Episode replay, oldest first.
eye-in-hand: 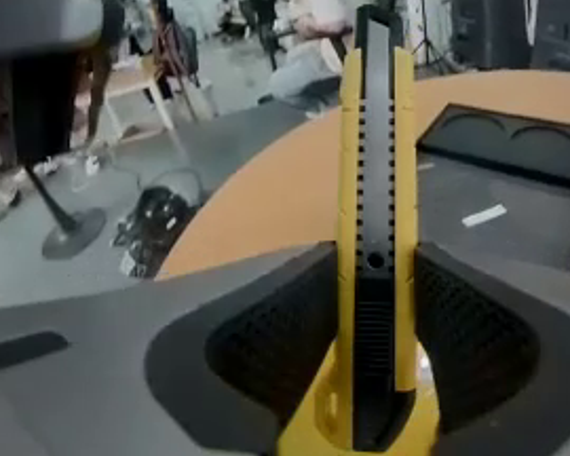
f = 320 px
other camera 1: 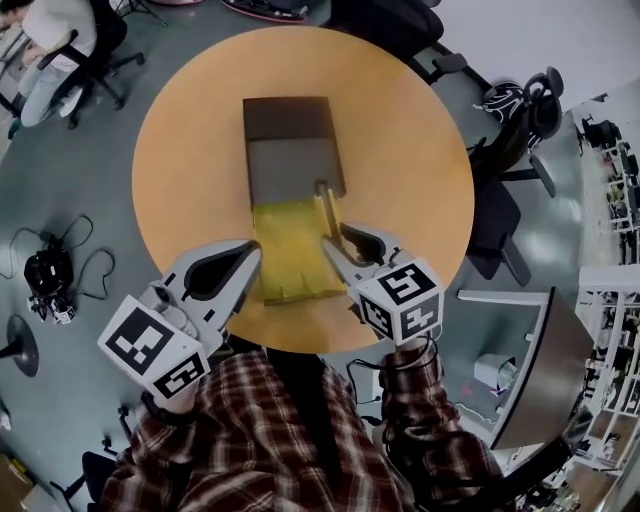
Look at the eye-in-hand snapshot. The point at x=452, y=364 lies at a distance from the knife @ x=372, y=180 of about 0.068 meters.
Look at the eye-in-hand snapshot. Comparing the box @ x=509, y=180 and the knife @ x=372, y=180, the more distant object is the box.
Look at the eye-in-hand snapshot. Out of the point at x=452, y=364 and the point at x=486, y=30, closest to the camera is the point at x=452, y=364.
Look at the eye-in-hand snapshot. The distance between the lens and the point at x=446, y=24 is 2.018 meters.
